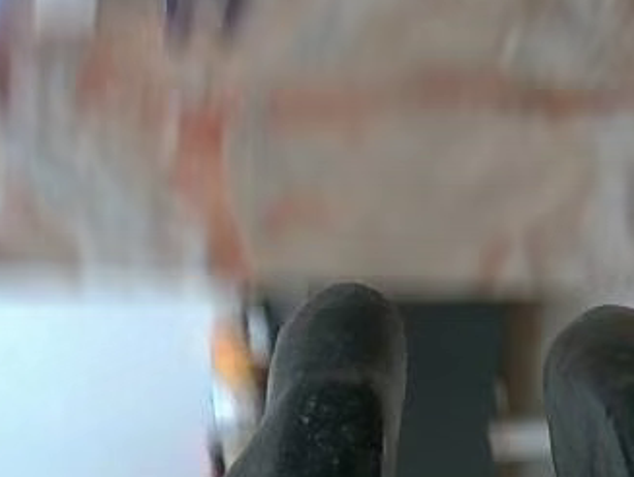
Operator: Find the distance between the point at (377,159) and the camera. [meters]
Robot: 0.545
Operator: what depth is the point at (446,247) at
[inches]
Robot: 22.0
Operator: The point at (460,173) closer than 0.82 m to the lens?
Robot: Yes
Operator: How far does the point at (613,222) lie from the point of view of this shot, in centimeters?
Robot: 57.8
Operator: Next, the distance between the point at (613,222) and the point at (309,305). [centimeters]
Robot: 53.0
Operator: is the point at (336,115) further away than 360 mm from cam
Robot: Yes
